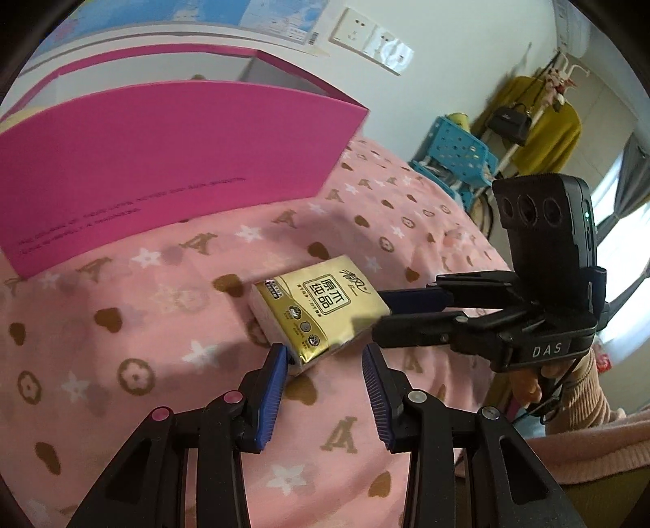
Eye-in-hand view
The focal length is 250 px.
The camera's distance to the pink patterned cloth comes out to 11.1 centimeters.
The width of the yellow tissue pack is 5.0 centimeters.
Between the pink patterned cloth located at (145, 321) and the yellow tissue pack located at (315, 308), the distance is 9.6 centimeters.
